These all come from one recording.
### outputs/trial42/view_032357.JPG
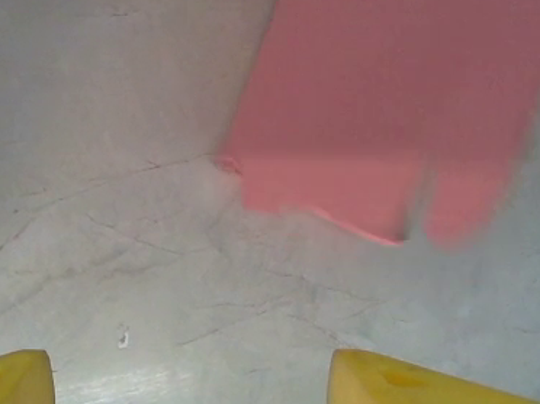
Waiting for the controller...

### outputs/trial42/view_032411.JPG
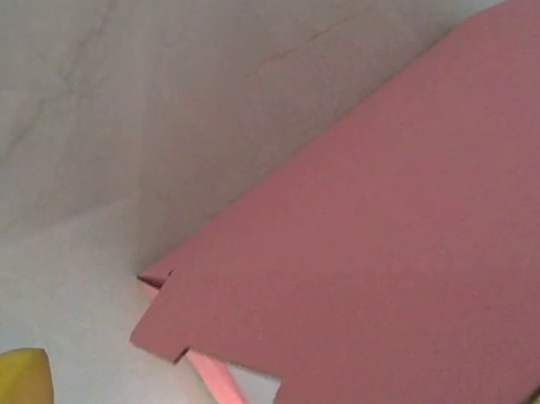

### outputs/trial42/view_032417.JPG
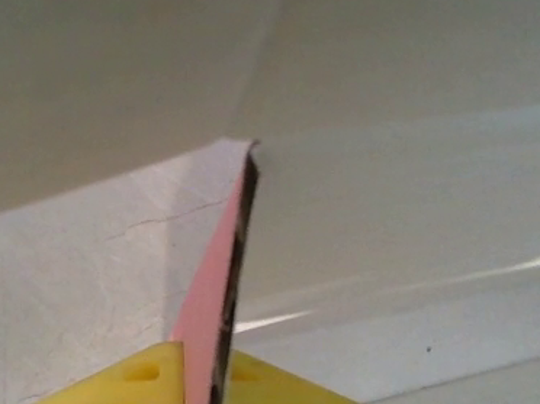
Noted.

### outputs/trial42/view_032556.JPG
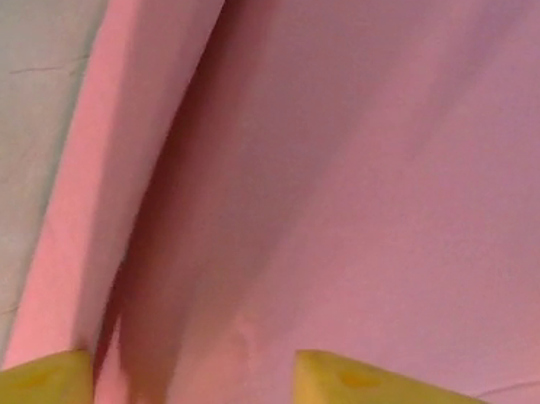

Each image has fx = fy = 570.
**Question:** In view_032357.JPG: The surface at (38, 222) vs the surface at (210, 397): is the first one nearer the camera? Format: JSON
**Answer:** {"value": true}

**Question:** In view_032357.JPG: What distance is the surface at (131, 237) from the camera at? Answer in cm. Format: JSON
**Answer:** {"value_cm": 29.1}

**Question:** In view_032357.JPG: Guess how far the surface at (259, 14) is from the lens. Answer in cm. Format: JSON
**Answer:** {"value_cm": 32.6}

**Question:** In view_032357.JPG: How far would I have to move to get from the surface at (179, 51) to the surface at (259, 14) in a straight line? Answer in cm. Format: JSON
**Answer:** {"value_cm": 5.8}

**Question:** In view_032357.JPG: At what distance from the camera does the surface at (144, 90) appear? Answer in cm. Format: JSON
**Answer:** {"value_cm": 28.8}

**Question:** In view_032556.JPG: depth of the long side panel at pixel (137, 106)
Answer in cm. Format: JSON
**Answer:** {"value_cm": 9.6}

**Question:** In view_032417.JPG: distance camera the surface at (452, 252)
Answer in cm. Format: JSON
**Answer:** {"value_cm": 15.0}

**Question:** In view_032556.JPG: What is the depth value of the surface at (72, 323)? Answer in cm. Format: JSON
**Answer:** {"value_cm": 10.2}

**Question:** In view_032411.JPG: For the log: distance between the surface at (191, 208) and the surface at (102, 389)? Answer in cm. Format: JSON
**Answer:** {"value_cm": 6.7}

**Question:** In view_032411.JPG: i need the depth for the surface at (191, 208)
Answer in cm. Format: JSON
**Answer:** {"value_cm": 20.2}

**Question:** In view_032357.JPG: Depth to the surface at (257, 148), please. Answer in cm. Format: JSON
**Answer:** {"value_cm": 32.5}

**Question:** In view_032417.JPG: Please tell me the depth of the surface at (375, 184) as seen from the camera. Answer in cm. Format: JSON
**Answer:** {"value_cm": 15.2}

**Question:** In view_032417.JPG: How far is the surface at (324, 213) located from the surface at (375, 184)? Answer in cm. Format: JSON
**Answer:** {"value_cm": 1.6}

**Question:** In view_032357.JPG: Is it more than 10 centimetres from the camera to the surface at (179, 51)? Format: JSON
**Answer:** {"value": true}

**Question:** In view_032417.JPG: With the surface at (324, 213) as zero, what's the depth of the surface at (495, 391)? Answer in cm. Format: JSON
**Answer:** {"value_cm": 8.0}

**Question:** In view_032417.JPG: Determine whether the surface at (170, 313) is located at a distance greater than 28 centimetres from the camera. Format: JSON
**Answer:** {"value": false}

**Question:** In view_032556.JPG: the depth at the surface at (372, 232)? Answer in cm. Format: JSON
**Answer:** {"value_cm": 15.9}

